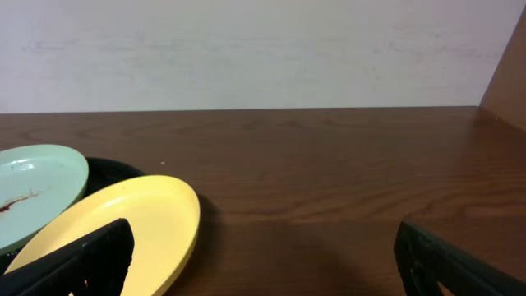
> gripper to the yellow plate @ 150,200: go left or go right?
Left.
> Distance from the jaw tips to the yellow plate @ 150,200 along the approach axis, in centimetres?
~19.4 cm.
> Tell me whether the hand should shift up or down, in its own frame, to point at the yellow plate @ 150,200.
Down.
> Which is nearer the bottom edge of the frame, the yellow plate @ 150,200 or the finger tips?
The finger tips.
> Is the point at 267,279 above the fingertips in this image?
No.
